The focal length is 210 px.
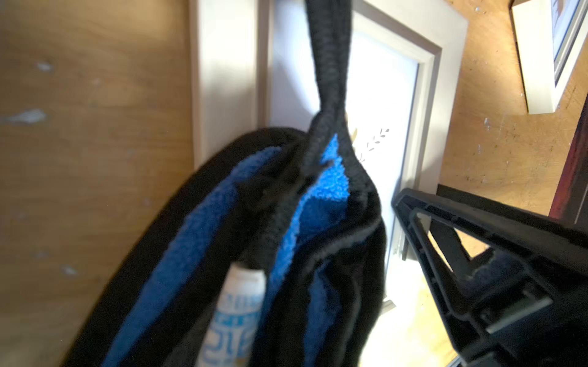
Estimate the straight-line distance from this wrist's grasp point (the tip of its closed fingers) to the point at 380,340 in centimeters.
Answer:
13.6

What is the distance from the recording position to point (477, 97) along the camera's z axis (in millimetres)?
183

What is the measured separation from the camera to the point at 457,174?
0.193 meters

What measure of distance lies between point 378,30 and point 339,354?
0.123 metres

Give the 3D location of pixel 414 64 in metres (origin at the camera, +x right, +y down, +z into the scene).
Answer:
(0.068, -0.064, 0.119)

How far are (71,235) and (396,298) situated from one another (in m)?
0.186

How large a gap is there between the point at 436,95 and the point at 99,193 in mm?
166

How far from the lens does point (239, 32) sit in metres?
0.067

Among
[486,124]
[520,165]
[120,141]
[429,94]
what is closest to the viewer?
[120,141]

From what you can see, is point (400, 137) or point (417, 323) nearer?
point (400, 137)

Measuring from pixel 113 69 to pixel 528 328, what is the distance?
0.177 meters

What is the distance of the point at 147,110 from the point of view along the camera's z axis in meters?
0.069

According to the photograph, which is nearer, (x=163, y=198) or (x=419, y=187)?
(x=163, y=198)

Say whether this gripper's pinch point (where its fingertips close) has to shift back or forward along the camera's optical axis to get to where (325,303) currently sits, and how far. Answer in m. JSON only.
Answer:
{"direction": "back", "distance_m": 0.029}

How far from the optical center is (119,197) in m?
0.070

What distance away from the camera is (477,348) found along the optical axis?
0.328ft

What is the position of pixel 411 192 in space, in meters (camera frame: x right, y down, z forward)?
(0.071, 0.005, 0.128)

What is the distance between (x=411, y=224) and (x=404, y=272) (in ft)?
0.143

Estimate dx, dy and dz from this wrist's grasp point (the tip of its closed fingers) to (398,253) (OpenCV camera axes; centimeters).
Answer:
(7.0, -0.5, 4.8)

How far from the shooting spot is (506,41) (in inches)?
7.46

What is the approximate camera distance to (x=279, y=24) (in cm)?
7.6

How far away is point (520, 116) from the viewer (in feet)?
0.810

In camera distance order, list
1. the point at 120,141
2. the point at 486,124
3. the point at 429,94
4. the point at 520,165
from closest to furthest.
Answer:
the point at 120,141
the point at 429,94
the point at 486,124
the point at 520,165

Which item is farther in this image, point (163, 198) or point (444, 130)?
point (444, 130)

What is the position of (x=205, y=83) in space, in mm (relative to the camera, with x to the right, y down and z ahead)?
(-30, -30, 66)

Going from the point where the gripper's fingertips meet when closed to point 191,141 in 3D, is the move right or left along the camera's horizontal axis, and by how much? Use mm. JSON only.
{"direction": "left", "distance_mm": 40}

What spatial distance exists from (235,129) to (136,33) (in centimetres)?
3.9
